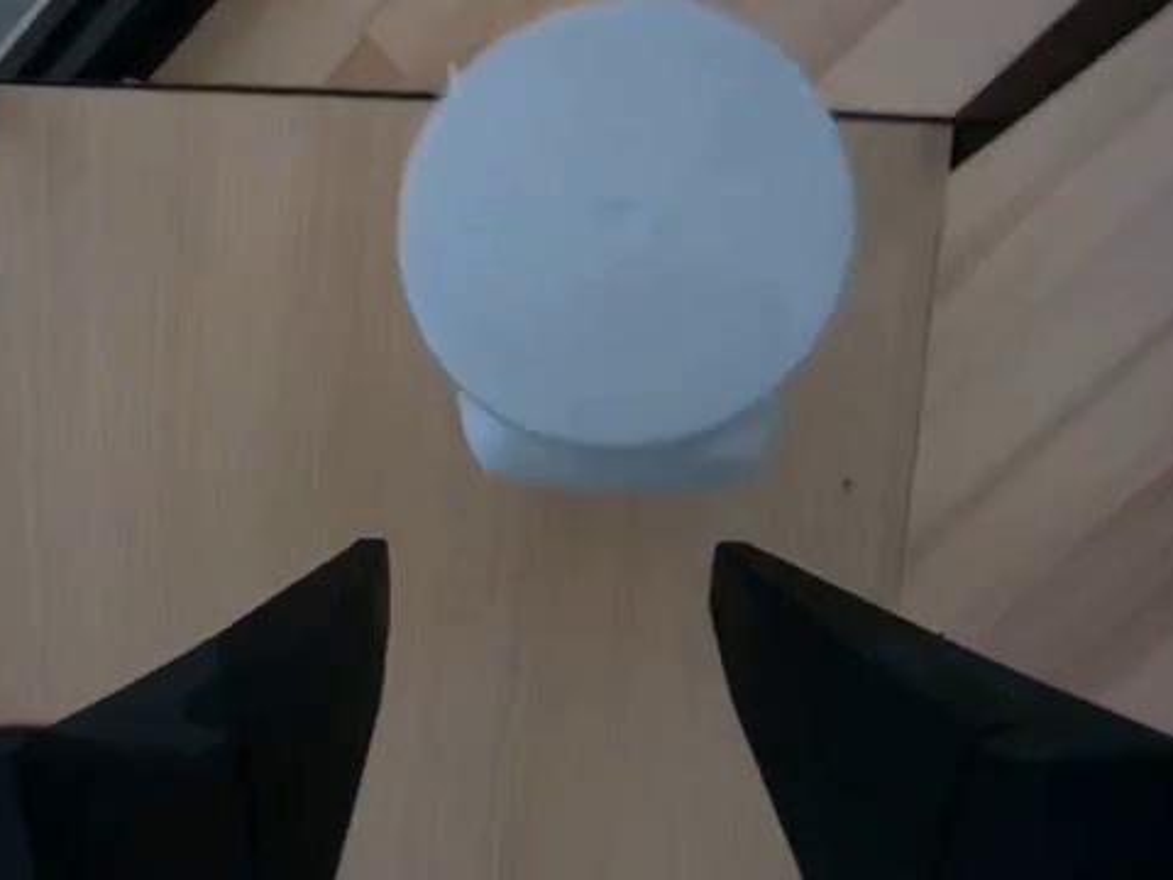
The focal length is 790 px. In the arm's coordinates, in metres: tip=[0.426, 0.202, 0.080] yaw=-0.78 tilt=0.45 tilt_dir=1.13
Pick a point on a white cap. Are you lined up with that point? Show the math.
White cap: pixel (629, 211)
Where the gripper would land: (579, 563)
Gap right in the picture ≈ 0.009 m
Gap up in the picture ≈ 0.035 m
Picture right, in the arm's axes = (cos(yaw), sin(yaw)) = (cos(-0.78), sin(-0.78)) = (0.711, -0.703)
Picture up, in the arm's axes = (-sin(yaw), cos(yaw)) = (0.703, 0.711)
Move = gap right * picture right + gap up * picture up = 0.009 * (0.711, -0.703) + 0.035 * (0.703, 0.711) = (0.031, 0.019) m
New position = tip + move = (0.426, 0.202) + (0.031, 0.019) = (0.457, 0.221) m
Distance to move = sqrt(0.031^2 + 0.019^2) = 0.036 m
Lined up (within 0.02 m)? 0.036 >= 0.02, so no
